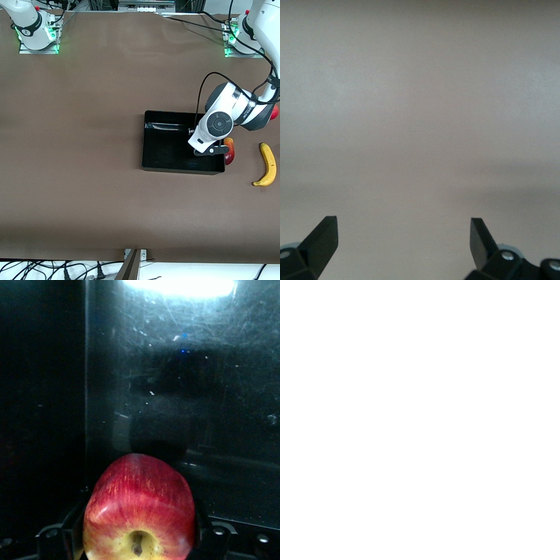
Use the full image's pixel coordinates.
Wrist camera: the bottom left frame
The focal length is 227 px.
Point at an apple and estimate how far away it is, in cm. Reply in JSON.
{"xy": [139, 510], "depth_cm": 11.7}
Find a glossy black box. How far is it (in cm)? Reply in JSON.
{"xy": [247, 396], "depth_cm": 17.1}
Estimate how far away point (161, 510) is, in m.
0.12
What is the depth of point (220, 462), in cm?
19.7
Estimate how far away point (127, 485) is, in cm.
12.5
